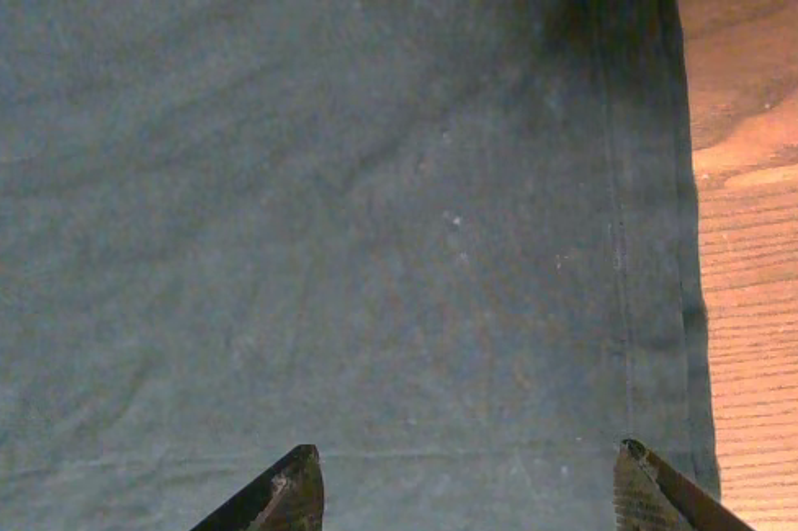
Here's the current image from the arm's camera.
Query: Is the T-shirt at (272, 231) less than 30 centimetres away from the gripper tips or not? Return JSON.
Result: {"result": true}
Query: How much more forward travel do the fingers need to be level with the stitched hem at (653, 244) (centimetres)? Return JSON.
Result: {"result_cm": 11.8}
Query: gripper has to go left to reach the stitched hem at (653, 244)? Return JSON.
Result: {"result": false}
